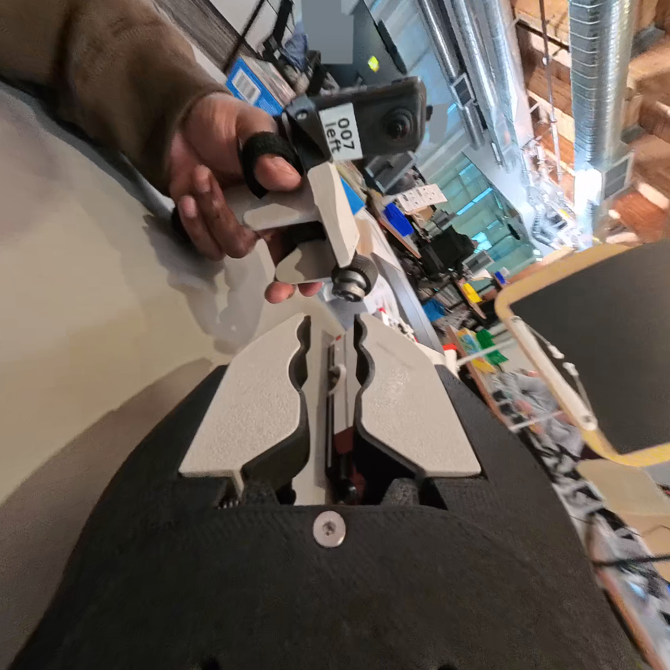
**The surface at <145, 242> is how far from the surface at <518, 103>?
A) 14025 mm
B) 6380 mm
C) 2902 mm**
B

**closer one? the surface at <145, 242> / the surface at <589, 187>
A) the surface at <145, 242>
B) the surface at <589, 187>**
A

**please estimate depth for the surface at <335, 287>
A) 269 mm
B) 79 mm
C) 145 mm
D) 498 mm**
C

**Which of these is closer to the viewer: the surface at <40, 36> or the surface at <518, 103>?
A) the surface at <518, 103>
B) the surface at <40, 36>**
B

